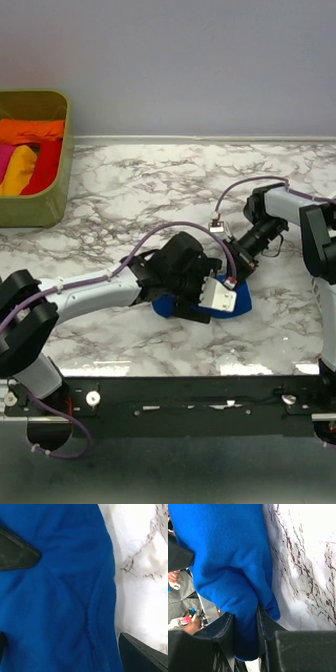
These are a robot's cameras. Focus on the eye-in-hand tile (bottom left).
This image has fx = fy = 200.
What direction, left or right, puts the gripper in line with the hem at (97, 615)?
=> The answer is right.
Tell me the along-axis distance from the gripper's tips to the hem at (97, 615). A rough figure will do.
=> The hem at (97, 615) is 20 millimetres ahead.
